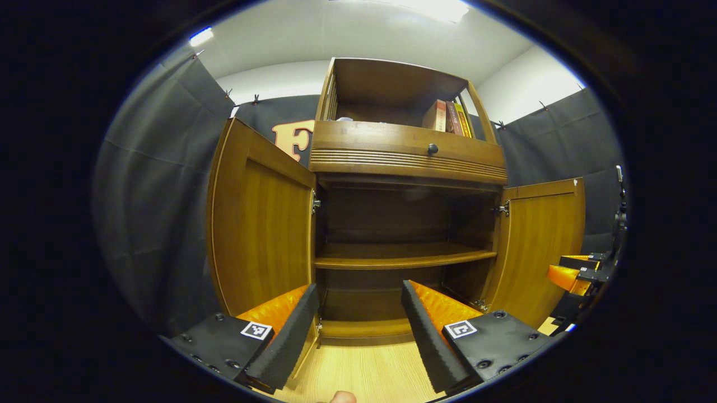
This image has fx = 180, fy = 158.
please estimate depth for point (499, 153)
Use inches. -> 15.8 in
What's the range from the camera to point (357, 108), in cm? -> 81.2 cm
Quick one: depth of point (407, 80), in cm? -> 60.3 cm
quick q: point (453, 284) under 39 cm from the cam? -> no
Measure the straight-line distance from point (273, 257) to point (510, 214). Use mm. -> 556 mm
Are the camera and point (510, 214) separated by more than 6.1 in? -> yes
